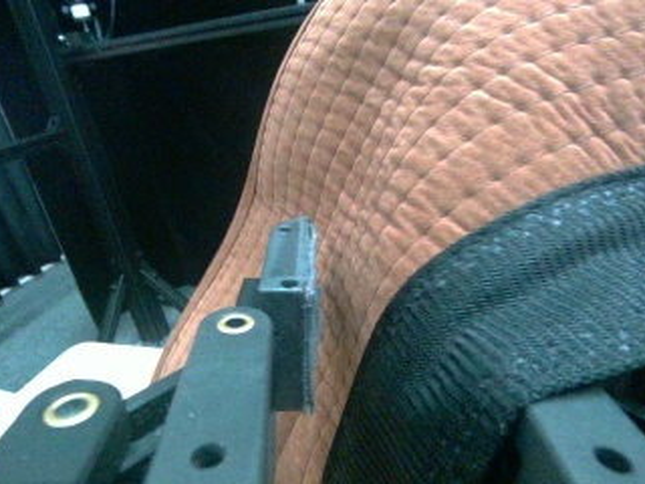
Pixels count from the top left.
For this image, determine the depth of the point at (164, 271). 1.784 m
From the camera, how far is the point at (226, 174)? 1.494 m
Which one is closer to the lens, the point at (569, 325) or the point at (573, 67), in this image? The point at (569, 325)
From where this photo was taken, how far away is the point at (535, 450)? 0.056 m
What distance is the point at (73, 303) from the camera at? 2.026 m
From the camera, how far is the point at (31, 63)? 1.197 m
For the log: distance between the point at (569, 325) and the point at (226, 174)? 1.484 m
